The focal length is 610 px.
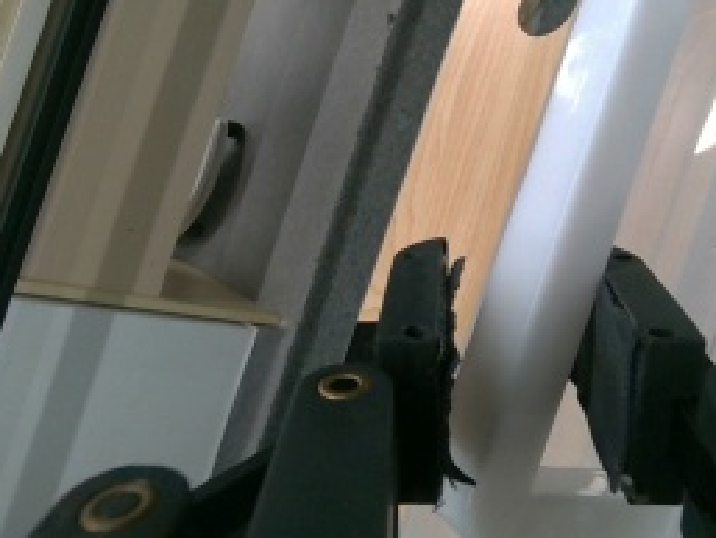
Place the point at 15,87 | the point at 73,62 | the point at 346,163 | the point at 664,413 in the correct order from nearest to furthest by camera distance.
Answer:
the point at 664,413 < the point at 73,62 < the point at 15,87 < the point at 346,163

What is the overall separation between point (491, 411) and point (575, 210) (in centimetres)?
3.2

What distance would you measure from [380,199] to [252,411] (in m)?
0.631

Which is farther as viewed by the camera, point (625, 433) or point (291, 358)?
point (291, 358)

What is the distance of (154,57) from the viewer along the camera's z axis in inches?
50.26

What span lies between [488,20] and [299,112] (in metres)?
1.331

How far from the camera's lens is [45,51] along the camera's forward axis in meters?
1.134

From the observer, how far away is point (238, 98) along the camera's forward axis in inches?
78.87

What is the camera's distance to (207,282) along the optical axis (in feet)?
5.828

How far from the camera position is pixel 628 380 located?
74 millimetres

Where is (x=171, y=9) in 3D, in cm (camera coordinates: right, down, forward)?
(-37.0, -52.3, 127.1)

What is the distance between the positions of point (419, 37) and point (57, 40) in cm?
80.2

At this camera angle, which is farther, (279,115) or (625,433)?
(279,115)

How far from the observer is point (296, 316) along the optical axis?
5.141 ft

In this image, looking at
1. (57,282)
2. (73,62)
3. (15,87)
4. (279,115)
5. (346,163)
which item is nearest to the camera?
(73,62)

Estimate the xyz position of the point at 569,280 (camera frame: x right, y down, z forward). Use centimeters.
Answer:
(3.1, 0.2, 8.5)

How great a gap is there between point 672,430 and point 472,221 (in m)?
0.360

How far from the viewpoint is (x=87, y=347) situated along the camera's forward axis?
1329mm

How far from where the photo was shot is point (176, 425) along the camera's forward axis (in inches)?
58.79

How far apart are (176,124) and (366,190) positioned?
1.426ft

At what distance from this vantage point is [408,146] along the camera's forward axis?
4.541 feet

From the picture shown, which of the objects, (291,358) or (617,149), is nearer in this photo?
(617,149)

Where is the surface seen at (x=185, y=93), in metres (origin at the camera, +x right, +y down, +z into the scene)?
(-0.356, -0.370, 1.330)
